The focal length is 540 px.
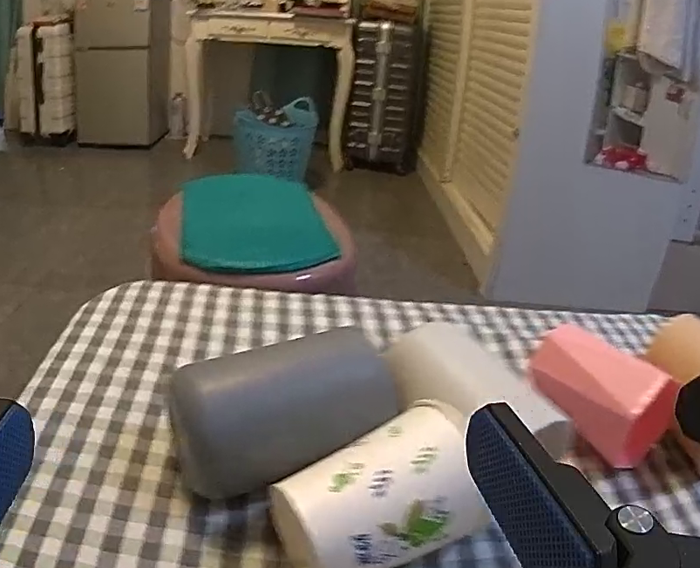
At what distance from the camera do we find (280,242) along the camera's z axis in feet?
2.036

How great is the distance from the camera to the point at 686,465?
0.981ft

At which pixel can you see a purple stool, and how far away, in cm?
(260, 260), 57.4 cm

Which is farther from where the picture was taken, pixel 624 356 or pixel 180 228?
pixel 180 228

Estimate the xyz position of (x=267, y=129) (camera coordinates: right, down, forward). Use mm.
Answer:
(-296, -570, 1907)

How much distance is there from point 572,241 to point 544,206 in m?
0.150

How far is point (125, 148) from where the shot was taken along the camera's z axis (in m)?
2.431

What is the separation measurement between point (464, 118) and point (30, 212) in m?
1.645

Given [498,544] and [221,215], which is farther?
[221,215]

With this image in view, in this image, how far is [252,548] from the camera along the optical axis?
8.89 inches

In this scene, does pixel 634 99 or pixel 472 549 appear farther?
pixel 634 99

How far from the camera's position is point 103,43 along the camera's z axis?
84.95 inches

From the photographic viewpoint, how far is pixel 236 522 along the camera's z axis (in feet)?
0.779

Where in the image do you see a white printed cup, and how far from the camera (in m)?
(377, 499), 0.200 m

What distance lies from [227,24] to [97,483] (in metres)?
2.298

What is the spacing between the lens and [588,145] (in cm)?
132.0

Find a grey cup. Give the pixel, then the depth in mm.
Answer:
[282, 412], 233 mm

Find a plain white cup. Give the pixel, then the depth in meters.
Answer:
[451,368], 0.268 meters

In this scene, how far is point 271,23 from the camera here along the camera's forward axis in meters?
2.146

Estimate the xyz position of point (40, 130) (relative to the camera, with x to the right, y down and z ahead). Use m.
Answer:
(-1.566, -0.792, 2.340)

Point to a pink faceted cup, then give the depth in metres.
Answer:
(604,395), 0.282 metres

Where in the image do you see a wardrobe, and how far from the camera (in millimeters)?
(486, 7), 1629 millimeters

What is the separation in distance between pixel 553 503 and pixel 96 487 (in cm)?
23.3
